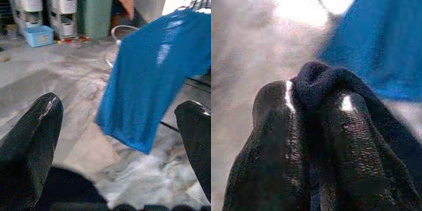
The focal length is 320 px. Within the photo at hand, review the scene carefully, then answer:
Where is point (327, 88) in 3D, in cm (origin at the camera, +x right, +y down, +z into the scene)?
(0.3, -0.4, 8.1)

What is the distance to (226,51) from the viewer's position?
3.517 ft

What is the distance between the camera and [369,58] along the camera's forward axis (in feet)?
2.347

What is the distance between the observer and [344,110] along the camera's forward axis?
0.074 meters

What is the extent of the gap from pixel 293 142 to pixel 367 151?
0.050ft

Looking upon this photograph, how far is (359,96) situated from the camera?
0.270ft

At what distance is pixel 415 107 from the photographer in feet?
3.499

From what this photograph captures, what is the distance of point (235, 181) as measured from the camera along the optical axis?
0.206 ft

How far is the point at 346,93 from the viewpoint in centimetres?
8.1

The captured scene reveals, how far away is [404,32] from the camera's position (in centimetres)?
76.8

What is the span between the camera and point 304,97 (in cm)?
8.2

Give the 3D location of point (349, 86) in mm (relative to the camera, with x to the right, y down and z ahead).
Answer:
(9, -5, 85)

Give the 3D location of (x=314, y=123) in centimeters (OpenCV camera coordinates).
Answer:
(-0.1, 0.5, 8.1)
